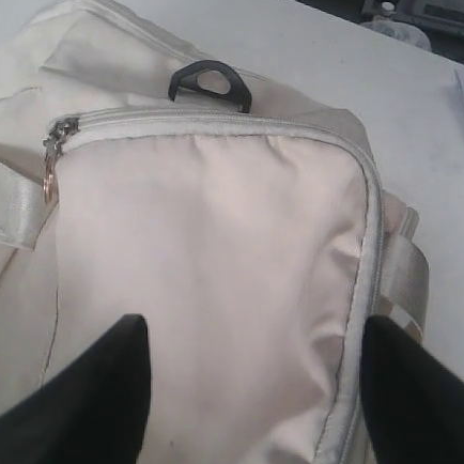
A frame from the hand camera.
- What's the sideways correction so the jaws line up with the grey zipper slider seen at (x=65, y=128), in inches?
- Left by 3.8 inches
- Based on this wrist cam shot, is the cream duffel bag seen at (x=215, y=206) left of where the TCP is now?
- Yes
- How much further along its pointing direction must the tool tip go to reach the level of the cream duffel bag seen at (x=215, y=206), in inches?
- 5.4 inches
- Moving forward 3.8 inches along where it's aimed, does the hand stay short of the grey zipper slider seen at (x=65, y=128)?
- Yes
